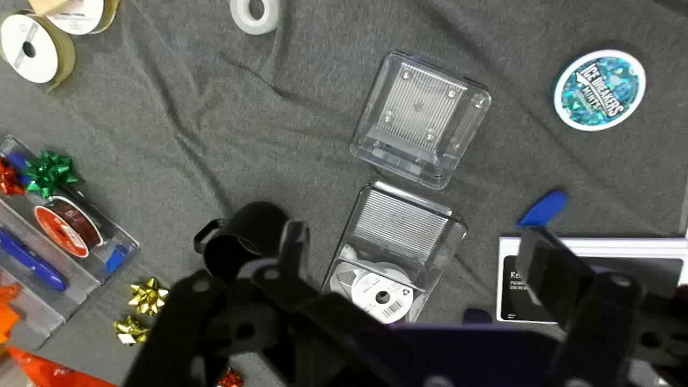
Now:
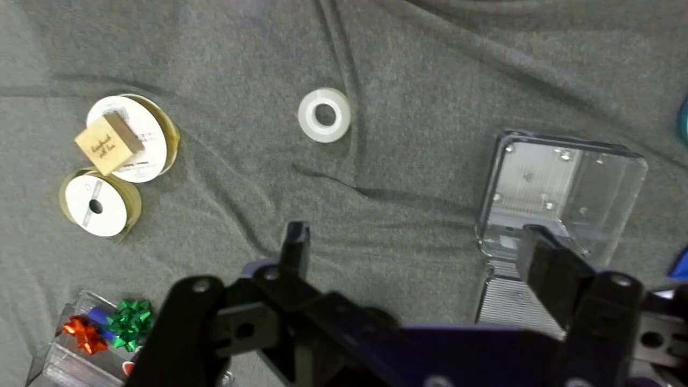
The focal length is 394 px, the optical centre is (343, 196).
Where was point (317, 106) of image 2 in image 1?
[251, 0]
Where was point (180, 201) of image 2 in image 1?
[112, 65]
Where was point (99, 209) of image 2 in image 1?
[31, 53]
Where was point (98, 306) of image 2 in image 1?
[21, 151]
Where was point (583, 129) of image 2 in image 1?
[474, 76]
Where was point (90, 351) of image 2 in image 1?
[6, 191]
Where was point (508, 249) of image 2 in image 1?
[379, 159]
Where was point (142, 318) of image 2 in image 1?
[60, 170]
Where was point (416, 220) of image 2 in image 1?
[321, 130]
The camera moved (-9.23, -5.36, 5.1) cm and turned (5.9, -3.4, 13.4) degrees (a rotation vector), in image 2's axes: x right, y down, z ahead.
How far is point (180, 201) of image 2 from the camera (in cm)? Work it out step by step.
In image 1: (112, 65)
Lens distortion: small
With the camera's turn undone = (112, 65) rotated by (-5.9, 3.4, -13.4) degrees = (129, 163)
Disparity in x = 129 - 180 = -51 px
Pixels from centre = 129 - 343 = -214 px
Depth = (focal length * move right - pixels from centre * move ahead) / disparity = (394 * (-9.23) - (-214) * 5.1) / (-51) = (-3636.62 - (-1091.4)) / (-51) = -2545.22 / (-51) = 49.9 cm
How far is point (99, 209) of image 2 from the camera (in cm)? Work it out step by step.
In image 1: (31, 53)
Lens distortion: small
With the camera's turn undone = (31, 53) rotated by (-5.9, 3.4, -13.4) degrees = (55, 170)
Disparity in x = 55 - 99 = -44 px
Pixels from centre = 55 - 343 = -288 px
Depth = (focal length * move right - pixels from centre * move ahead) / disparity = (394 * (-9.23) - (-288) * 5.1) / (-44) = (-3636.62 - (-1468.8)) / (-44) = -2167.82 / (-44) = 49.3 cm
